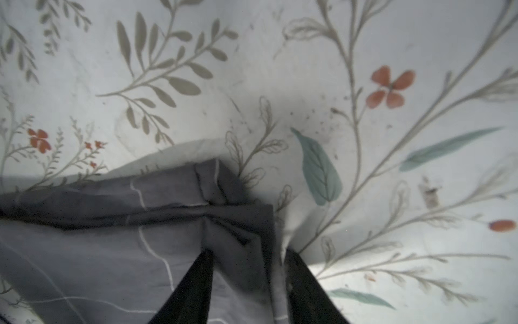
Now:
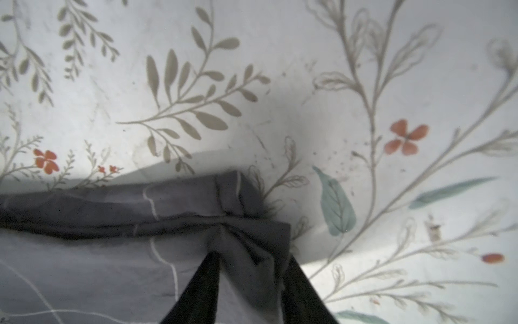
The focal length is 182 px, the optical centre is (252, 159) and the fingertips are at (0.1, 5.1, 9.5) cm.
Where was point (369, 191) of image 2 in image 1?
[353, 153]
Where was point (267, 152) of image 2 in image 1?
[242, 115]
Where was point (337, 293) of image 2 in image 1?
[328, 270]
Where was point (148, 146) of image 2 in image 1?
[127, 118]
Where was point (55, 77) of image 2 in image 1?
[37, 53]
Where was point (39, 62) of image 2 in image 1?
[22, 39]
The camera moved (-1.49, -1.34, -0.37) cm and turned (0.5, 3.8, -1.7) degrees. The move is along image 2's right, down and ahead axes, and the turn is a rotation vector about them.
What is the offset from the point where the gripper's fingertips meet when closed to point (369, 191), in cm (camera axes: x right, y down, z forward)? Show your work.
Same point in image 1: (353, 153)
Lens distortion: small
Corrected for the turn = (353, 153) rotated by (-0.5, -3.8, 1.7) degrees = (338, 157)
Disparity in y = 157 - 191 = -34 px
Pixels from centre = 157 - 159 = -2 px
Depth = (focal length × move down - pixels from centre × move ahead) / disparity = (182 × (-1.34) - (-2) × (-0.37)) / (-34) = (-243.88 - 0.74) / (-34) = -244.62 / (-34) = 7.2 cm
Right of the camera = (x - centre x) × depth / focal length = (369 - 252) × 7.2 / 182 = 4.6 cm
Down from the camera = (y - centre y) × depth / focal length = (191 - 159) × 7.2 / 182 = 1.3 cm
From the fingertips = (right, down, depth) - fingertips = (4.6, 1.3, 7.2) - (0.1, 5.1, 9.5) = (4.5, -3.8, -2.3) cm
Would closing now pinch that exact spot? no
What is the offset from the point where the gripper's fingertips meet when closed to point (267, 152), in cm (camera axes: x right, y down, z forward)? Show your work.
Same point in image 1: (242, 115)
Lens distortion: small
Corrected for the turn = (242, 115) rotated by (-0.5, -3.8, 1.7) degrees = (231, 116)
Disparity in x = 231 - 267 = -36 px
Pixels from centre = 231 - 252 = -21 px
Depth = (focal length × move right - pixels from centre × move ahead) / disparity = (182 × (-1.49) - (-21) × (-0.37)) / (-36) = (-271.18 - 7.77) / (-36) = -278.95 / (-36) = 7.7 cm
Right of the camera = (x - centre x) × depth / focal length = (267 - 252) × 7.7 / 182 = 0.6 cm
Down from the camera = (y - centre y) × depth / focal length = (152 - 159) × 7.7 / 182 = -0.3 cm
From the fingertips = (right, down, depth) - fingertips = (0.6, -0.3, 7.7) - (0.1, 5.1, 9.5) = (0.5, -5.4, -1.8) cm
Would closing now pinch that exact spot? no
